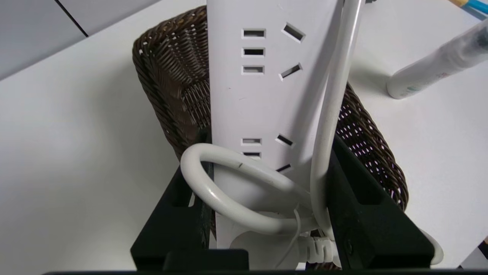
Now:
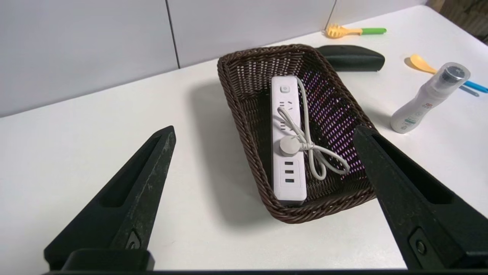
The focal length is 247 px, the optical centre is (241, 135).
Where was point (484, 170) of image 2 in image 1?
[486, 132]
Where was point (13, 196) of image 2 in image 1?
out of view
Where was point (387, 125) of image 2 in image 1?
[382, 90]
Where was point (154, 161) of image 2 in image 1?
on the gripper
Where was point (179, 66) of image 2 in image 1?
[86, 34]
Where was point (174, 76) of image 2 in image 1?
[81, 51]
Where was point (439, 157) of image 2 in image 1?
[439, 125]
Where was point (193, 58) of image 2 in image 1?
[103, 19]
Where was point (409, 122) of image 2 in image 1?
[411, 90]
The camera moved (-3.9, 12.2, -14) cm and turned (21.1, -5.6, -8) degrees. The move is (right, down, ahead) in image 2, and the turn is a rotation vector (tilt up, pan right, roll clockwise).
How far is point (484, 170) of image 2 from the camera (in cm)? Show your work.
Match in image 1: (486, 132)
Lens distortion: small
Without the rotation = (486, 132) rotated by (-21.1, 5.6, 8) degrees = (560, 278)
Parallax in y = 278 − 170 = 108 px
Pixels from centre = 278 − 135 = 143 px
Depth = (focal length × move down − pixels from centre × move ahead) ÷ parallax = (247 × 12.2 − 143 × (-14)) ÷ 108 = (3013.4 − (-2002)) ÷ 108 = 5015.4 ÷ 108 = 46.4 cm
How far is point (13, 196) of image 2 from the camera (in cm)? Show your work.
Match in image 1: out of view, so can't triangulate
Depth ≈ 38.5 cm
